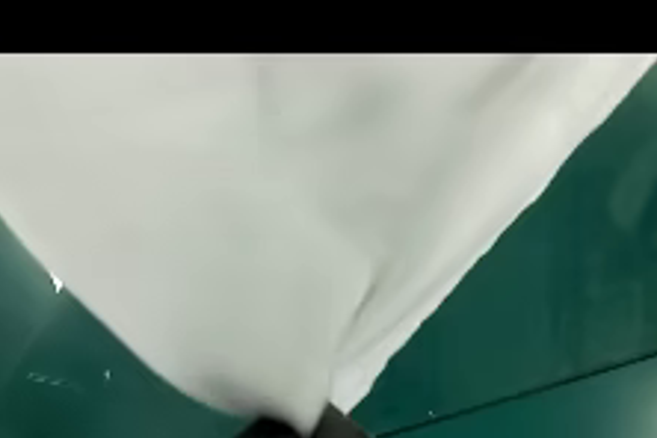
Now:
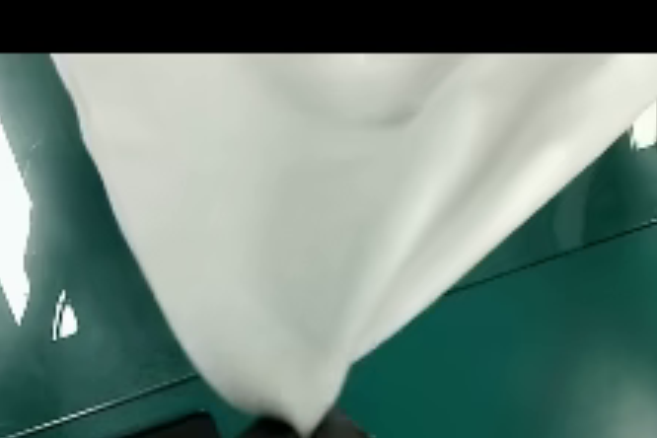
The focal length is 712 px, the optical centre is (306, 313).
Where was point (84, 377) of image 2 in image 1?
out of view
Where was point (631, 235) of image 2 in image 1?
out of view
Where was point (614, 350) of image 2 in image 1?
out of view
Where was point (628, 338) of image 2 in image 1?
out of view
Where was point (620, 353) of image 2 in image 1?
out of view
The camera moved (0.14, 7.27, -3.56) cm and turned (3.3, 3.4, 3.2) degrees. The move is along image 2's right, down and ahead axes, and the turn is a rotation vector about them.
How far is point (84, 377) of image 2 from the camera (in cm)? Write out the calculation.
In image 1: out of view, so can't triangulate
Depth ≈ 37.1 cm
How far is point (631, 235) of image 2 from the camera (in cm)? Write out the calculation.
In image 1: out of view, so can't triangulate
Depth ≈ 44.8 cm
